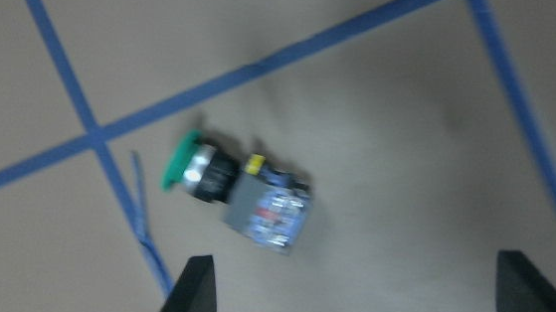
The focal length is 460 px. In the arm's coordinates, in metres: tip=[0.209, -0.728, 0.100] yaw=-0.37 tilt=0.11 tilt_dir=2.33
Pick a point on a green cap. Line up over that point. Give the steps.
Green cap: at (188, 146)
Spot straight below the gripper: (357, 184)
Gap right in the picture ~ -0.090 m
Gap up in the picture ~ 0.027 m
Picture right, in the arm's axes = (cos(yaw), sin(yaw)) = (cos(-0.37), sin(-0.37)) = (0.932, -0.362)
Picture up, in the arm's axes = (-sin(yaw), cos(yaw)) = (0.362, 0.932)
Move = gap right * picture right + gap up * picture up = -0.090 * (0.932, -0.362) + 0.027 * (0.362, 0.932) = (-0.074, 0.058) m
Goal = tip + move = (0.209, -0.728) + (-0.074, 0.058) = (0.135, -0.670) m
Distance to move = sqrt((-0.074)**2 + 0.058**2) = 0.094 m
Lined up before the move (within 0.02 m)? 0.094 >= 0.02, so no
